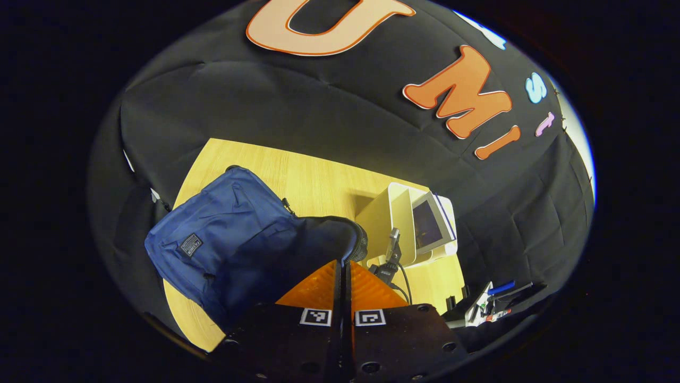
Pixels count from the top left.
Operator: Work out how far pixel 449,248 is from the camera's viewpoint. Use mm.
Robot: Approx. 454 millimetres
Operator: Work out how far pixel 387,211 is from the camera's viewpoint. Use mm.
Robot: Approx. 407 millimetres
Operator: Work out how far pixel 483,207 is from the camera's viewpoint. Use mm.
Robot: Approx. 863 millimetres
Operator: Work out how far pixel 261,192 is from the camera's viewpoint. Use mm.
Robot: Approx. 332 millimetres
Operator: Work out how far pixel 404,135 is from the camera's viewpoint. Use mm.
Robot: Approx. 503 millimetres
Operator: Work out how far pixel 378,160 is from the camera's viewpoint. Use mm.
Robot: Approx. 643 millimetres
